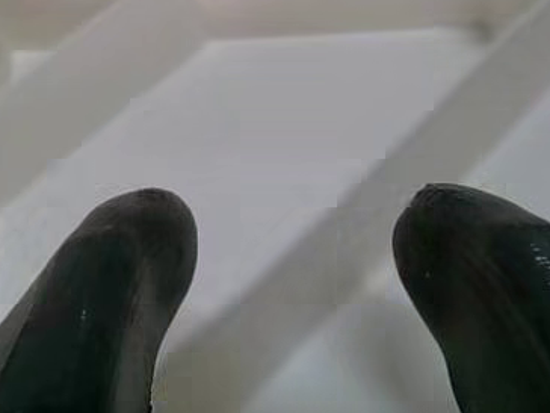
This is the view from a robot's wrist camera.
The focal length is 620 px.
Q1. Is the surface at [343, 270] further away from the camera than the surface at [61, 185]? Answer yes or no.
A1. no

Q2. Is the surface at [265, 380] further away from the camera than the surface at [171, 257]? Answer yes or no.
A2. yes

Q3. Is the surface at [417, 289] further away from the camera than the surface at [174, 44]? Answer yes or no.
A3. no

Q4. Give me the range from the camera to the surface at [299, 267]. No need to be exact.
A4. 14 centimeters

